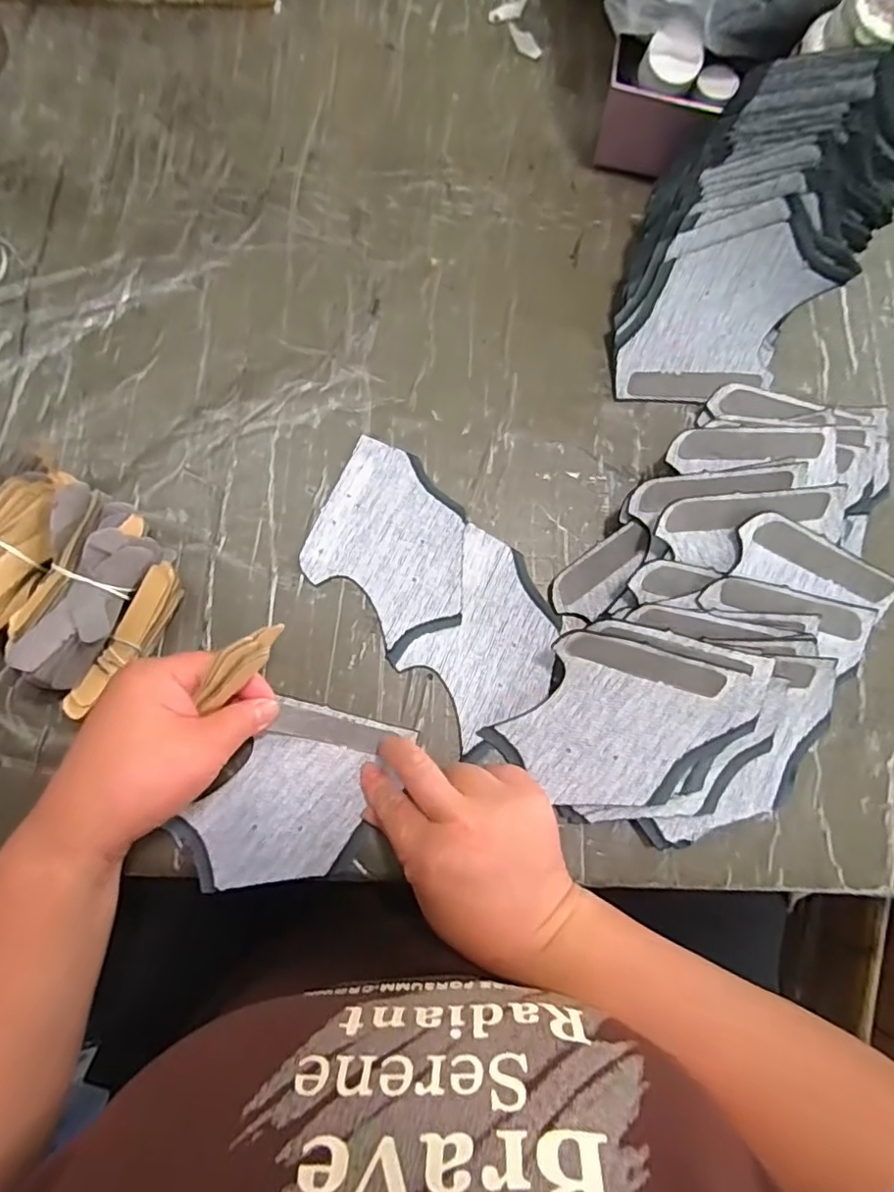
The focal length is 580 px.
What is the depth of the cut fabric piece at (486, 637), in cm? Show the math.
Endpoints: (472, 524), (465, 754)
Actual size: about 14.6 cm
Apparent size = sqrt((472 - 465)^2 + (754 - 524)^2) = 230 px
Distance = focal length * actual size / apparent size = 580 * 14.6 / 230 = 36.8 cm
